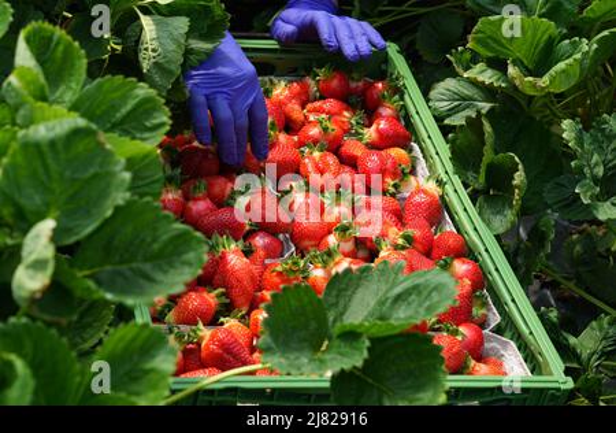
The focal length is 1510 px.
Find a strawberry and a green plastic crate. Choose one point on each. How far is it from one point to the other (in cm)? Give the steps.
Strawberry: pixel (237, 277), depth ≈ 144.0 cm
Green plastic crate: pixel (472, 233), depth ≈ 151.9 cm
Gap in the image plane ≈ 23.7 cm
Depth gap = 151.9 - 144.0 = 7.9 cm
Distance = √(gap in the image plane² + depth gap²) = √(23.7² + 7.9²) = 25.0 cm
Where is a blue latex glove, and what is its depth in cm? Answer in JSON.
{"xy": [229, 103], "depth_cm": 157.3}
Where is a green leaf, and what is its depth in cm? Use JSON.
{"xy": [140, 254], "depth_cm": 99.4}
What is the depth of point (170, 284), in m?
0.989
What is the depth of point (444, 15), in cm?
190.6
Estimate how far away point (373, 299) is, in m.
1.073
